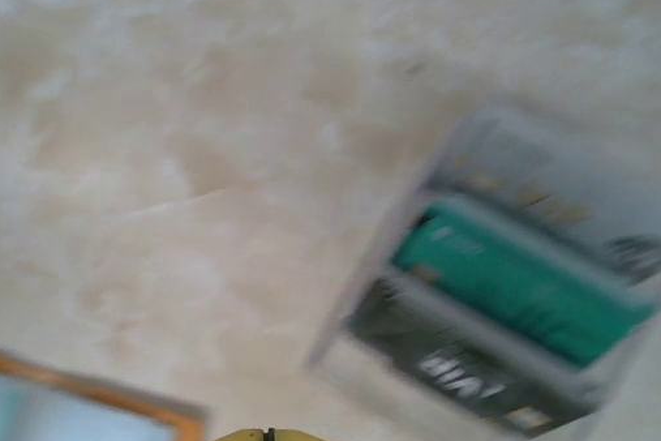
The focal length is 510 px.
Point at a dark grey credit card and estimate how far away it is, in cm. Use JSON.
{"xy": [421, 347], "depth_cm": 20.8}
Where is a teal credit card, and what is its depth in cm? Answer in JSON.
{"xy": [503, 269], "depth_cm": 19.7}
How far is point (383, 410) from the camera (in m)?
0.24
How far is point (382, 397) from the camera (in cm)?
24.3
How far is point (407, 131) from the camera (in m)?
0.27
